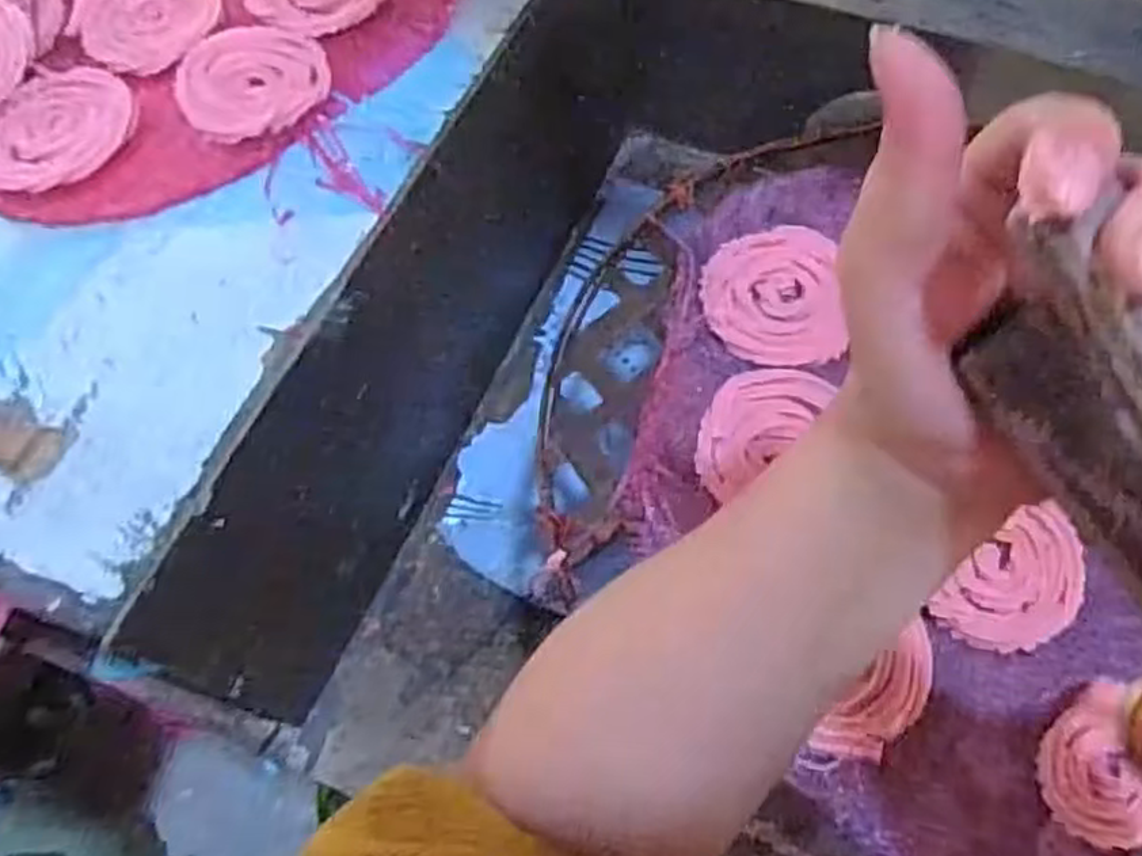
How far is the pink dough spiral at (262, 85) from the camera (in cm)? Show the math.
Edges: (173, 84), (331, 84)
Actual span ≈ 8.8 cm
Apparent span = 331 - 173 = 158 px
Focal length ≈ 930 px
Distance = focal length * actual span / apparent span = 930 * 8.8 / 158 = 51.8 cm
